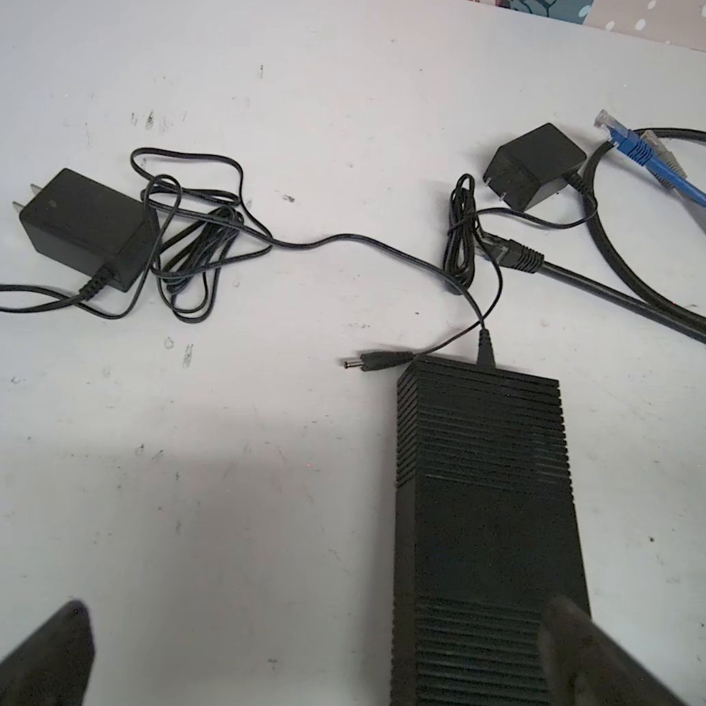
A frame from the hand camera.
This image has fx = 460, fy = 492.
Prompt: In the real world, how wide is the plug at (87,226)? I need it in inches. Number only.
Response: 1.5

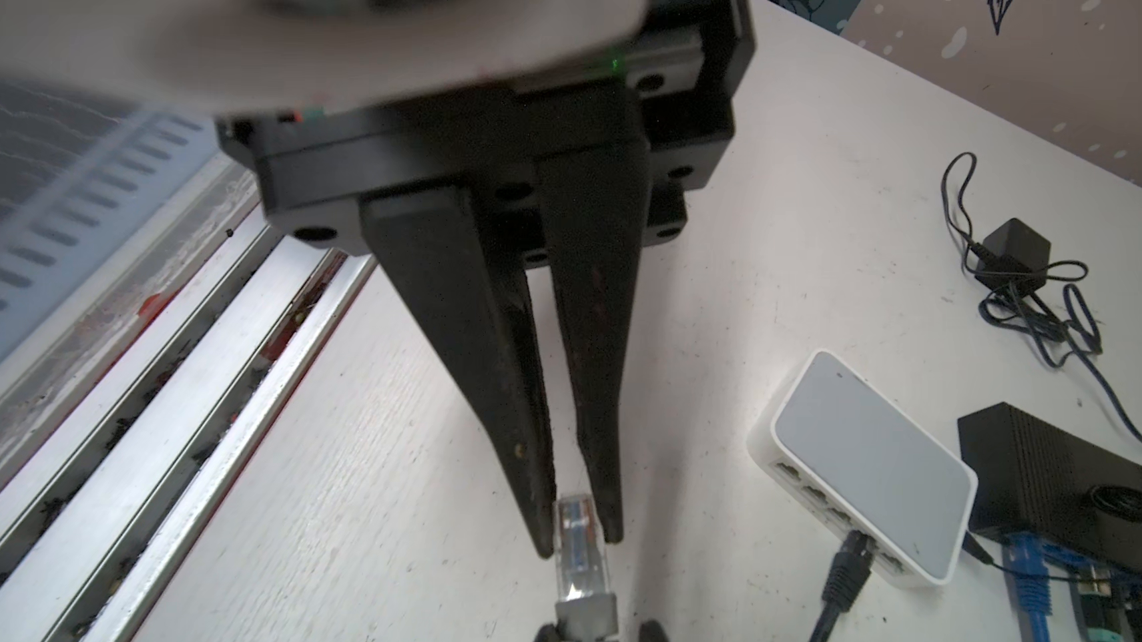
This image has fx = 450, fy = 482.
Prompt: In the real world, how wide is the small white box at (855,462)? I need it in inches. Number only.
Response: 2.8

